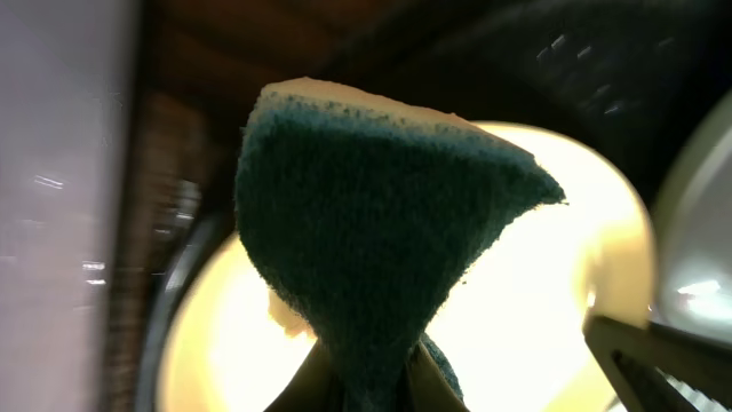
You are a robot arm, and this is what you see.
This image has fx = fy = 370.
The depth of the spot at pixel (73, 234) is 10.9 cm.
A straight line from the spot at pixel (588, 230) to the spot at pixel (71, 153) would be 18.0 cm long.
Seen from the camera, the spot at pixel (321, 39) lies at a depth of 10.8 cm.
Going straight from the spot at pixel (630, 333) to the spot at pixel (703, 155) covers 7.4 cm.
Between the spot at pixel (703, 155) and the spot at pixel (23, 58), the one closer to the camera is the spot at pixel (23, 58).
